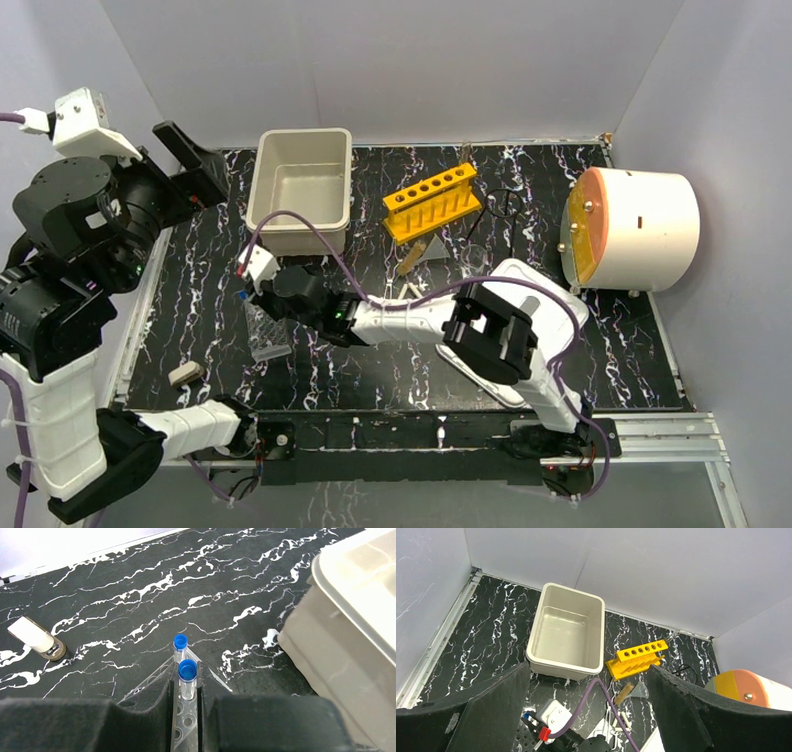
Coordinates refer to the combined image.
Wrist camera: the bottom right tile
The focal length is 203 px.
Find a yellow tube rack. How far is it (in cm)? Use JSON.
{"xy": [636, 658], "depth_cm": 74.8}
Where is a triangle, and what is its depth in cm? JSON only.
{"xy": [638, 690], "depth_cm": 74.2}
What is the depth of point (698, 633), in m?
1.031
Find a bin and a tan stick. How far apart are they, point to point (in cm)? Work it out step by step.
Bin: at (566, 635), depth ≈ 74.9 cm
Tan stick: at (623, 692), depth ≈ 69.8 cm
Difference in the image plane ≈ 28.5 cm
Depth difference = 74.9 - 69.8 = 5.1 cm
Distance = sqrt(difference in the image plane^2 + depth difference^2) = sqrt(28.5^2 + 5.1^2) = 29.0 cm
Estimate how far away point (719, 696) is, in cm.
8.7
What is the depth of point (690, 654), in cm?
94.0
